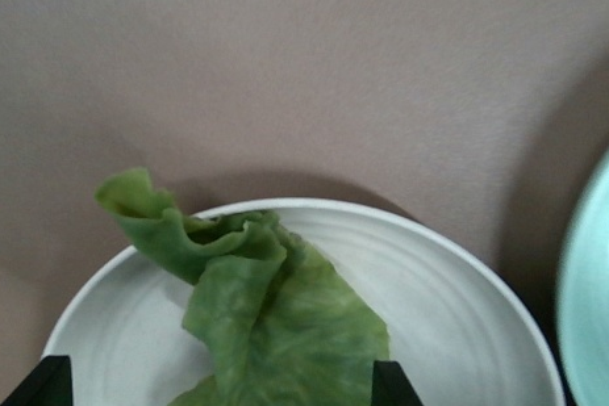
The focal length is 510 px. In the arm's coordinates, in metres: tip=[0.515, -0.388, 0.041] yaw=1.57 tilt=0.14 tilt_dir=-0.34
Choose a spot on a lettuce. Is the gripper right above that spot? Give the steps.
Lettuce: pixel (293, 340)
Going straight down, the gripper lands at: (227, 359)
Offset right in the picture ≈ 0.023 m
Offset up in the picture ≈ 0.002 m
Picture right, in the arm's axes = (cos(yaw), sin(yaw)) = (cos(1.57), sin(1.57)) = (0.001, 1.000)
Picture up, in the arm's axes = (-sin(yaw), cos(yaw)) = (-1.000, 0.001)
Move = offset right · picture right + offset up · picture up = 0.023 · (0.001, 1.000) + 0.002 · (-1.000, 0.001) = (-0.002, 0.023) m
Goal = tip + move = (0.515, -0.388) + (-0.002, 0.023) = (0.513, -0.365) m
Distance to move = √((-0.002)² + 0.023²) = 0.023 m
Lined up (within 0.02 m)? 0.023 ≥ 0.02, so no
